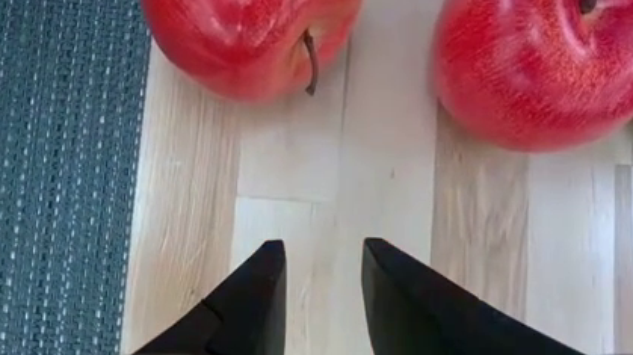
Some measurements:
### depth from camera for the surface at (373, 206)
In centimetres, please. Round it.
~22cm

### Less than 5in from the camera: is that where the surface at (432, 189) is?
no

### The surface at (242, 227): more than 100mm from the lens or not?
yes

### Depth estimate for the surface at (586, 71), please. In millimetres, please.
~165mm

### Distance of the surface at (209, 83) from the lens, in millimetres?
~169mm

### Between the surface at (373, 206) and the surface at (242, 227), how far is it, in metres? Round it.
~0.06m

